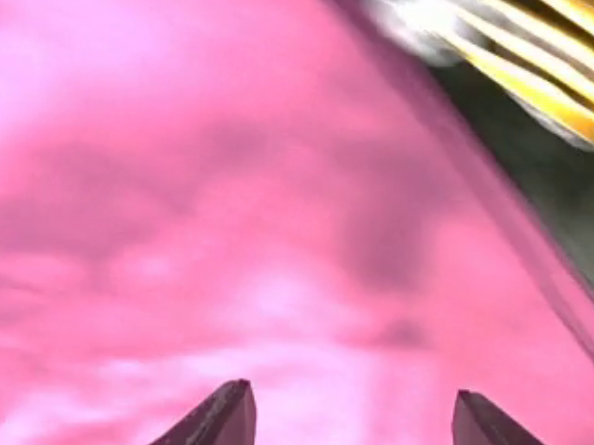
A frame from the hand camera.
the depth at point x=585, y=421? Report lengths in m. 0.189
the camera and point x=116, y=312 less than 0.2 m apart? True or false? false
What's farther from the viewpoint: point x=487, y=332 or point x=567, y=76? point x=487, y=332
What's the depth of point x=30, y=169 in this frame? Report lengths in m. 0.241
